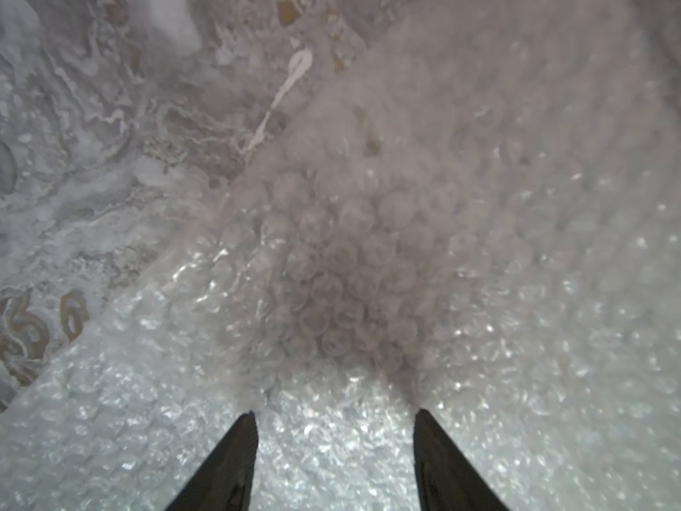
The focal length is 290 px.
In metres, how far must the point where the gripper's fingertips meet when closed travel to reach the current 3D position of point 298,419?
0.018

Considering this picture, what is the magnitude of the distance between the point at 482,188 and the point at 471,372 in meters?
0.057

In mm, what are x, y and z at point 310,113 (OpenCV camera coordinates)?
(-8, -37, 80)

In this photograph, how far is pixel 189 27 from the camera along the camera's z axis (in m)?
0.075

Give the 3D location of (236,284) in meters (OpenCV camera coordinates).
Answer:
(-0.034, 0.009, 0.092)

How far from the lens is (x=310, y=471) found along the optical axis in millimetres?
112

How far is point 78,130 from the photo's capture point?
82 millimetres

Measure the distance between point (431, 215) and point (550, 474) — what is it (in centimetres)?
10.5

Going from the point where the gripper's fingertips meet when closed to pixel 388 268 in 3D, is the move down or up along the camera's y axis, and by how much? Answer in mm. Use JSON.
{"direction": "up", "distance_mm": 48}

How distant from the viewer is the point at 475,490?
61 mm

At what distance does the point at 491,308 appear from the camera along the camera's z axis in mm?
91

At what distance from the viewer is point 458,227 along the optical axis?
8.5 centimetres

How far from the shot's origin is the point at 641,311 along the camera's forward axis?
0.090 m

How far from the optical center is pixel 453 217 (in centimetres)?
8.5

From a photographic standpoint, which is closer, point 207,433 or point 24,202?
point 24,202

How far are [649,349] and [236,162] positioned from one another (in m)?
0.140

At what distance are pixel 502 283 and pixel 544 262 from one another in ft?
0.042

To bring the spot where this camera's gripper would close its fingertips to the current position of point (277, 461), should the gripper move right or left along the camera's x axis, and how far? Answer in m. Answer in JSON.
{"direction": "left", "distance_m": 0.023}

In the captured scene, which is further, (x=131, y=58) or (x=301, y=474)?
(x=301, y=474)

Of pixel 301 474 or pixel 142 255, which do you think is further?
pixel 301 474

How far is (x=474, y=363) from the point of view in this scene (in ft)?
0.316

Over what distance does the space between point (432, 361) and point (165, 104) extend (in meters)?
0.110

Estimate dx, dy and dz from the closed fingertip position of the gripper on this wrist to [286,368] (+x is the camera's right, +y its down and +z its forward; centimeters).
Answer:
(-1.7, -1.5, 0.5)

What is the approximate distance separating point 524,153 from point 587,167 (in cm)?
1.8

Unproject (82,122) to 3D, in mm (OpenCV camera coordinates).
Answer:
(-75, -36, 82)
